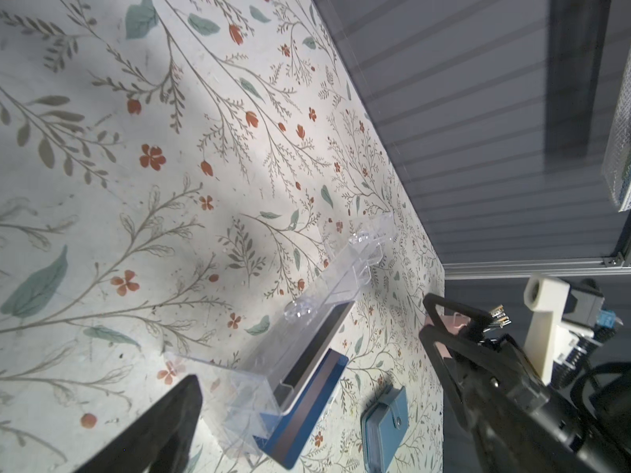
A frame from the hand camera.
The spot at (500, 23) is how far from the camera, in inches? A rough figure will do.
Its depth is about 14 inches.
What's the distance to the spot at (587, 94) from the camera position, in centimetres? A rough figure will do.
The depth is 40 centimetres.
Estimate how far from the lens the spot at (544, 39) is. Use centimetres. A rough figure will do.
I'd estimate 36 centimetres.
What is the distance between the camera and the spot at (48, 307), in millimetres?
I'd say 143 millimetres.
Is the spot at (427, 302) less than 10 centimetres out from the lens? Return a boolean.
False
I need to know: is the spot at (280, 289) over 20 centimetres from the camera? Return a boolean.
True
